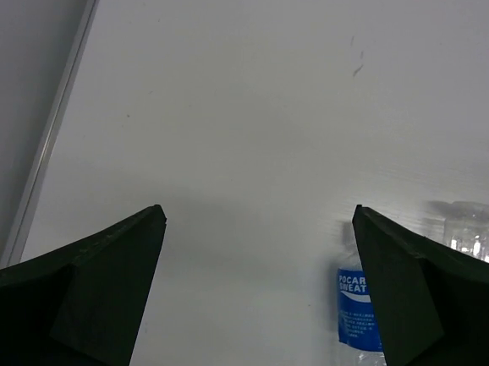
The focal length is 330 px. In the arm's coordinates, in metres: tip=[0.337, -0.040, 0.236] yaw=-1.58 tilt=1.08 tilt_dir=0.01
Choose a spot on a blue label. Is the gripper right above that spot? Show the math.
Blue label: pixel (359, 330)
Where the gripper would land: (276, 228)
Error right in the image ≈ 0.076 m
Error up in the image ≈ -0.093 m
Image right, in the arm's axes = (cos(yaw), sin(yaw)) = (cos(-1.58), sin(-1.58)) = (-0.009, -1.000)
Image up, in the arm's axes = (-sin(yaw), cos(yaw)) = (1.000, -0.009)
Move = error right · image right + error up · image up = 0.076 · (-0.009, -1.000) + (-0.093) · (1.000, -0.009) = (-0.094, -0.075) m
Target = tip + move = (0.337, -0.040) + (-0.094, -0.075) = (0.243, -0.115) m
Distance to move = √((-0.094)² + (-0.075)²) = 0.120 m
Lined up (within 0.02 m)? 0.120 ≥ 0.02, so no
